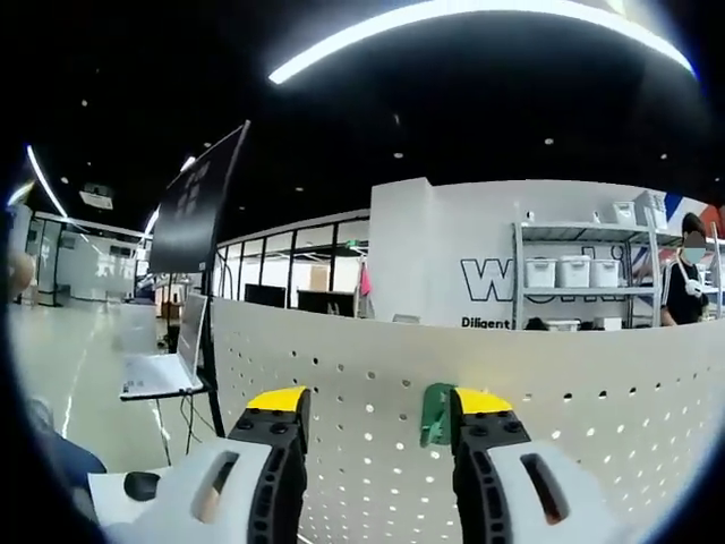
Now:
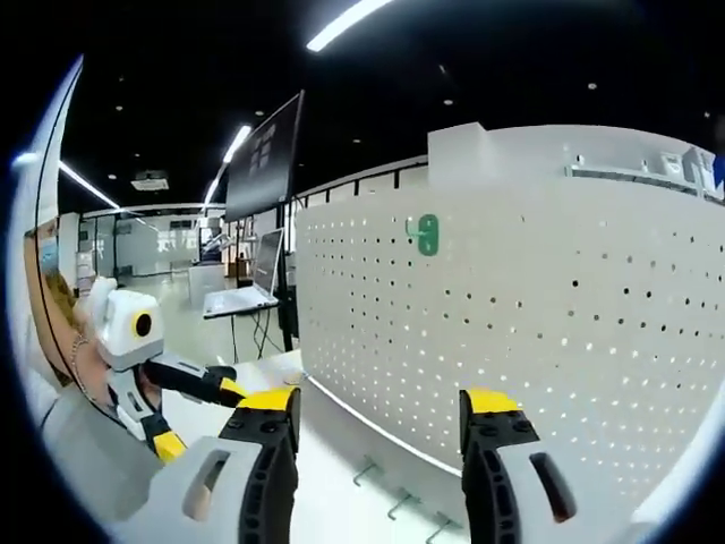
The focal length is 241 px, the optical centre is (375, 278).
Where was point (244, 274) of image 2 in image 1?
[175, 318]
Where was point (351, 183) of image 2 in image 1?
[289, 232]
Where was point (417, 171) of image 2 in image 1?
[357, 225]
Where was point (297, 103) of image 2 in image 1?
[238, 138]
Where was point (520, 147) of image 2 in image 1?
[466, 203]
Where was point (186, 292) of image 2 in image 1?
[118, 329]
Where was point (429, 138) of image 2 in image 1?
[373, 192]
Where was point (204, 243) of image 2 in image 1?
[139, 277]
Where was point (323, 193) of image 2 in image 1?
[260, 240]
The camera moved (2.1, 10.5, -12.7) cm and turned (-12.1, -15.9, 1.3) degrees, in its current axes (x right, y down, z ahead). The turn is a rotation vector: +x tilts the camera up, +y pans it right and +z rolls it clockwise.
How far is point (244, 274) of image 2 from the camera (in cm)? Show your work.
Match in image 1: (175, 318)
Lens distortion: too large to triangulate
Depth ≈ 412.0 cm
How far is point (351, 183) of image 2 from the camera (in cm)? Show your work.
Match in image 1: (289, 232)
Lens distortion: small
With the camera's turn undone = (289, 232) rotated by (12.1, 15.9, -1.3) degrees = (355, 182)
Shift in x = 355 − 351 = 4 px, too small to triangulate
Depth ≈ 440.6 cm
